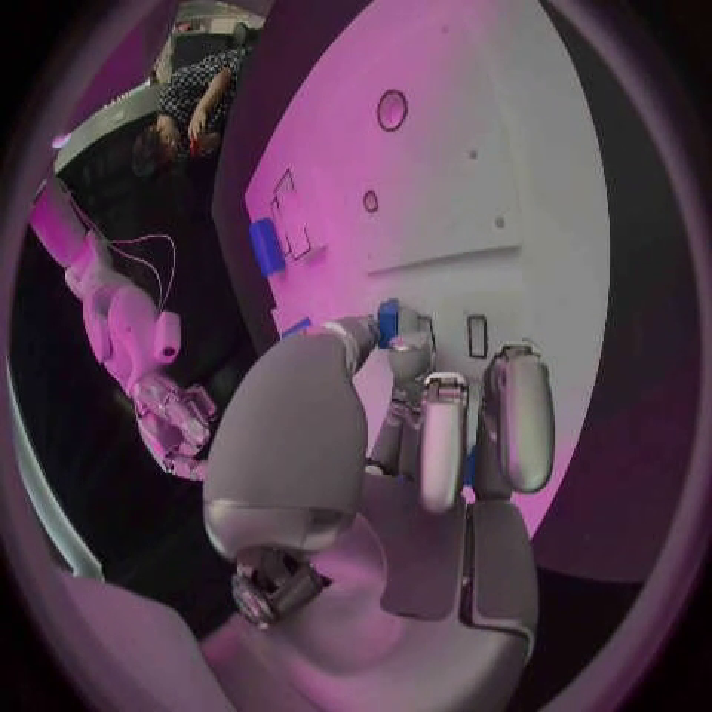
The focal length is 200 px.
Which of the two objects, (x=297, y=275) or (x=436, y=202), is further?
(x=297, y=275)

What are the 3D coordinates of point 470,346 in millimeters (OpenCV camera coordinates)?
(72, -5, 119)

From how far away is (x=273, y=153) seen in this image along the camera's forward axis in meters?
0.18

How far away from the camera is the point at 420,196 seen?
0.344 feet

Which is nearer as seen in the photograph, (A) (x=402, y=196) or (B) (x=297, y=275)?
(A) (x=402, y=196)

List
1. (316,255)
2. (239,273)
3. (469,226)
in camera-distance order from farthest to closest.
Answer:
(239,273)
(316,255)
(469,226)

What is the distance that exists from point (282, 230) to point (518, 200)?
0.782 ft

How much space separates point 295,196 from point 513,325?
8.27 inches

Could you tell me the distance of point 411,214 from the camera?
0.11 meters

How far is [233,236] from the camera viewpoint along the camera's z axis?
370 millimetres

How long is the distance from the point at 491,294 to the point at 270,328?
376 mm

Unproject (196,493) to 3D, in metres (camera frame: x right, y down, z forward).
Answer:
(-0.873, 0.588, 0.769)

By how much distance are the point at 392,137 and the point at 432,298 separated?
91 mm

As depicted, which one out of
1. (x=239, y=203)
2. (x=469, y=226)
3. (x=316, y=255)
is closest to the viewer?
(x=469, y=226)

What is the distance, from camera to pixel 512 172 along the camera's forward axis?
0.230 ft

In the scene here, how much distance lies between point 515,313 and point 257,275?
0.38 m

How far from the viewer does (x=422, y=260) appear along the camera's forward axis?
0.396 ft

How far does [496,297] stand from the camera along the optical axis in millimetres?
99

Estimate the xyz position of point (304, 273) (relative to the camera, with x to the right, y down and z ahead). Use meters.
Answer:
(-0.064, -0.078, 0.224)

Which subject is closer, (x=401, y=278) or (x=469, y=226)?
(x=469, y=226)

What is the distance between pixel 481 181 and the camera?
79 mm

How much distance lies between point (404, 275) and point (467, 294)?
0.05 meters

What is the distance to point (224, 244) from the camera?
434 mm
